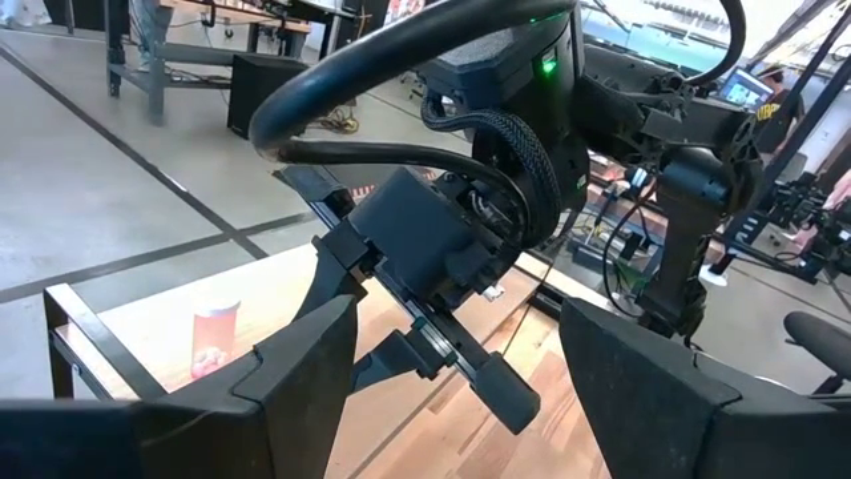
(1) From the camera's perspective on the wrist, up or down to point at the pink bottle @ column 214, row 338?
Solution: down
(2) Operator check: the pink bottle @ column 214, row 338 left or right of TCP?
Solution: left
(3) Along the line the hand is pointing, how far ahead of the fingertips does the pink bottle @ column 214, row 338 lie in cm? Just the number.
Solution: 12.6
